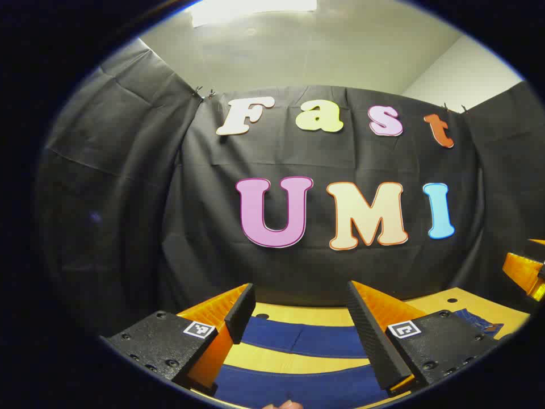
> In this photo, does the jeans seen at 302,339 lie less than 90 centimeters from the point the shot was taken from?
Yep
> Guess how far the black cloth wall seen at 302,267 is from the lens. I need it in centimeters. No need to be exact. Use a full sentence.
The distance between the lens and the black cloth wall seen at 302,267 is 69 centimeters.
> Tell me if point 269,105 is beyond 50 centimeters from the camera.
Yep
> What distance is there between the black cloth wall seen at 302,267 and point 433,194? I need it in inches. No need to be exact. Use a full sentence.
The black cloth wall seen at 302,267 and point 433,194 sit about 27 inches from each other.
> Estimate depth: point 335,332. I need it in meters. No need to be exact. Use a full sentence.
The distance from the camera to point 335,332 is 0.45 meters.
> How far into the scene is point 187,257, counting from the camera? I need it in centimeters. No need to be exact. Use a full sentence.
Point 187,257 sits 78 centimeters from the camera.
